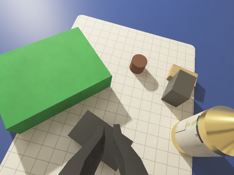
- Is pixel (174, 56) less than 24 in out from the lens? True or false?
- true
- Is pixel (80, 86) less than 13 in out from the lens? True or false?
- true
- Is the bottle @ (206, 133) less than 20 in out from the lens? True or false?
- true
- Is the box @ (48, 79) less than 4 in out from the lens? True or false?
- false
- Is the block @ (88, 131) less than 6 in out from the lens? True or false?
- false
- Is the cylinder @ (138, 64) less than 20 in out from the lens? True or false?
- true
